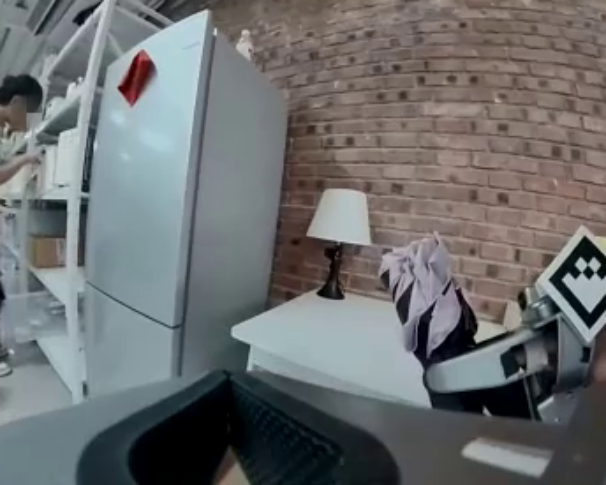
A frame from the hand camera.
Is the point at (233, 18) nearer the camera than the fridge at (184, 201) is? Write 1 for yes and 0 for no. 0
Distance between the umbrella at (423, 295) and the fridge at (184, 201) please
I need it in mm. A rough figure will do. 510
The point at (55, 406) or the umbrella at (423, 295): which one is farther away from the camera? point at (55, 406)
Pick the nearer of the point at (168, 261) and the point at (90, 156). point at (168, 261)
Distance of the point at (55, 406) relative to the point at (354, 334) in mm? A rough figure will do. 1357
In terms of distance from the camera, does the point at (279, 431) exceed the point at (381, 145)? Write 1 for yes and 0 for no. 0
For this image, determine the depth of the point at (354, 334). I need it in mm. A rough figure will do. 639
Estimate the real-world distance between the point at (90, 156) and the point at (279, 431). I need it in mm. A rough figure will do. 1186
